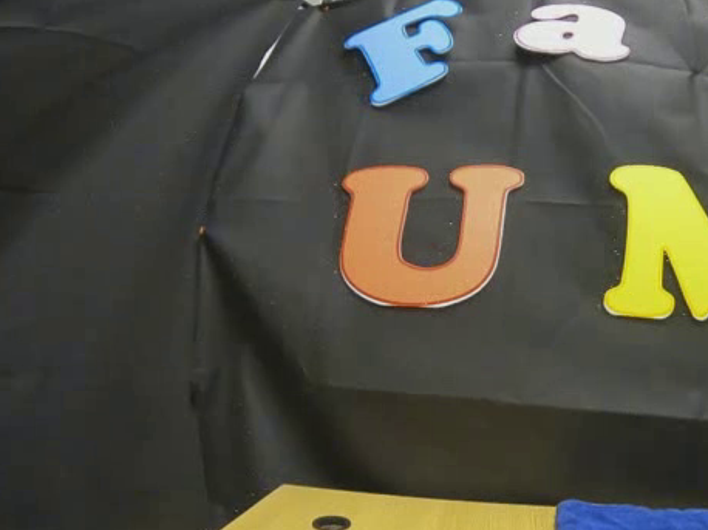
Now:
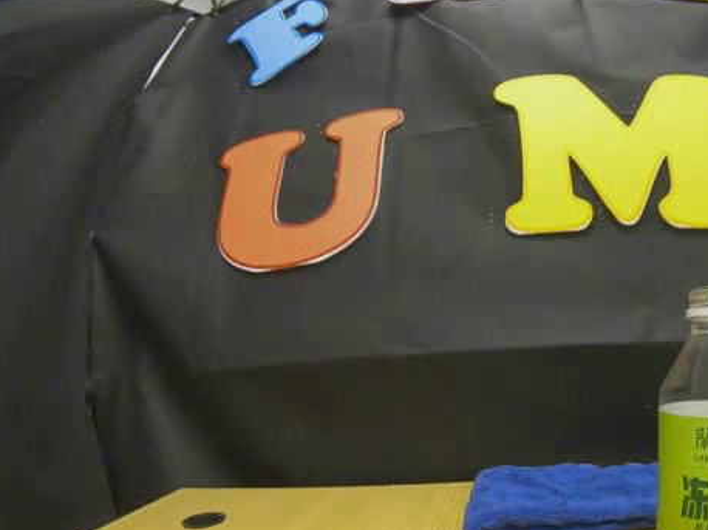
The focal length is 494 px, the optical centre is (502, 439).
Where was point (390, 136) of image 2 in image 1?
[511, 197]
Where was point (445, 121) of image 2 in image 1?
[562, 192]
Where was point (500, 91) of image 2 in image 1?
[615, 176]
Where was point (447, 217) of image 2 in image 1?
[555, 286]
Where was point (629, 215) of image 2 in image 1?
[702, 312]
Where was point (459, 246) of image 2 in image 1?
[562, 315]
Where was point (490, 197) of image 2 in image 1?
[593, 275]
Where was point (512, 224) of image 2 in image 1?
[608, 305]
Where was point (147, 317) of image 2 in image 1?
[259, 325]
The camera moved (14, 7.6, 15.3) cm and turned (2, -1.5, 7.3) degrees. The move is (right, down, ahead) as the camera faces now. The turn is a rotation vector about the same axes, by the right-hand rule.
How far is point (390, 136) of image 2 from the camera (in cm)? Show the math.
Match in image 1: (511, 197)
Lens distortion: too large to triangulate
Depth ≈ 56.8 cm
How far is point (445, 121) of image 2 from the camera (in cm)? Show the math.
Match in image 1: (562, 192)
Lens distortion: too large to triangulate
Depth ≈ 55.4 cm
